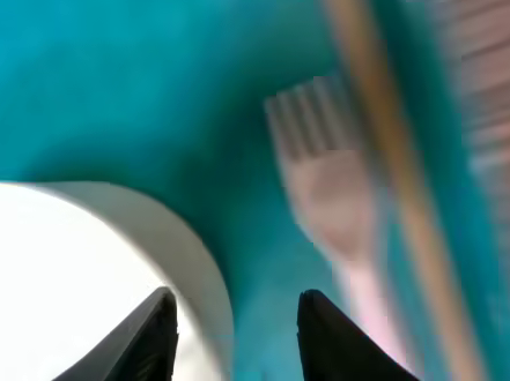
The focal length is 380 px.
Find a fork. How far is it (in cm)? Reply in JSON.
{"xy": [317, 140], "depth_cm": 11.8}
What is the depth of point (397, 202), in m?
0.115
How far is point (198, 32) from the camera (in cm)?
11.9
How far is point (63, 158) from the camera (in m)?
0.142
